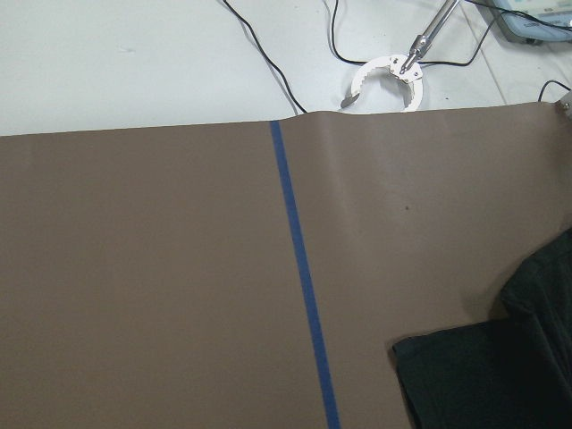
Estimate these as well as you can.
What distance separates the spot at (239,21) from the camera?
I'd estimate 62.5 cm.
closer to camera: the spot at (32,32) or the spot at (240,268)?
It looks like the spot at (240,268) is nearer.
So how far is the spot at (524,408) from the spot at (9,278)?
About 45.2 cm.
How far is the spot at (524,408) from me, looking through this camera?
Maybe 36.7 cm.
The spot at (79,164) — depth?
It's roughly 38.1 cm from the lens.
